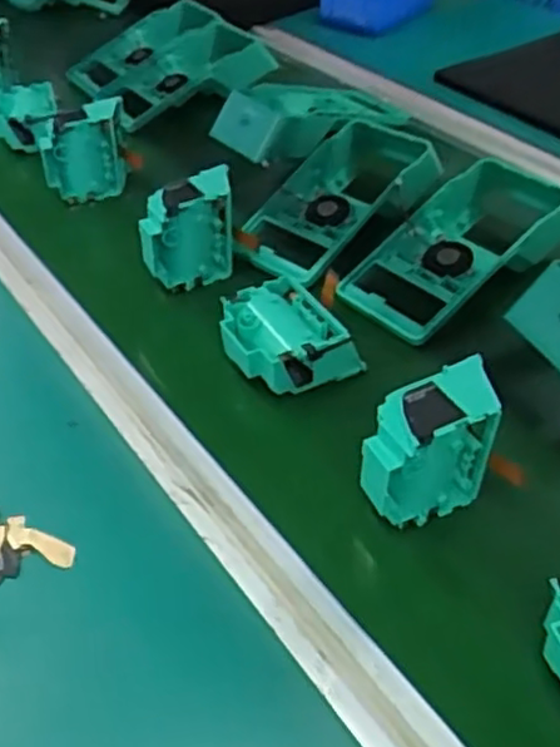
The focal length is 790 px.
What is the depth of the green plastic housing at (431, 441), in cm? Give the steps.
Opposite edges: (445, 365), (445, 516)
Real size ≈ 8.0 cm
Size in the image = 516 - 365 = 151 px
Depth = focal length * real size / size in the image = 790 * 8.0 / 151 = 41.9 cm
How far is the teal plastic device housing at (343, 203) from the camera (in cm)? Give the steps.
Opposite edges: (251, 263), (416, 136)
Real size ≈ 17.0 cm
Size in the image = sqrt((416 - 251)^2 + (263 - 136)^2) = 208 px
Depth = focal length * real size / size in the image = 790 * 17.0 / 208 = 64.6 cm
